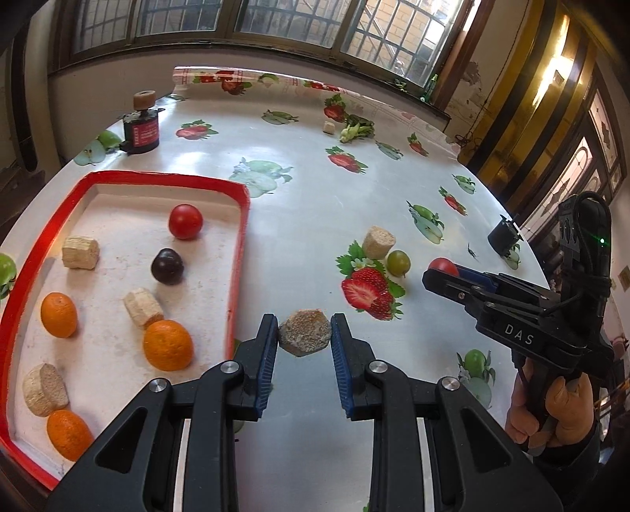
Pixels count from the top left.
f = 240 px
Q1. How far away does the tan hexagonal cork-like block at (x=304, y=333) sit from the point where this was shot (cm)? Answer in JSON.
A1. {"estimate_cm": 11.6}

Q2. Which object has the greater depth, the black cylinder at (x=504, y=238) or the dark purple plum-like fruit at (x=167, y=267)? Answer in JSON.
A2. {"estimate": "black cylinder"}

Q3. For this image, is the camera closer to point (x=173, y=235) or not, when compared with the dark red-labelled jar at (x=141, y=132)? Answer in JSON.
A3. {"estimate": true}

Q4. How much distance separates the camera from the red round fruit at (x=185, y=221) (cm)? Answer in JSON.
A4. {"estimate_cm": 19.0}

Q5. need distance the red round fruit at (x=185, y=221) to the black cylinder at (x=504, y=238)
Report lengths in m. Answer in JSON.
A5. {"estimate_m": 0.533}

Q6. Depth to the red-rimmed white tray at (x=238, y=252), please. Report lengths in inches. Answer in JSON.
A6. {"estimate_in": 7.4}

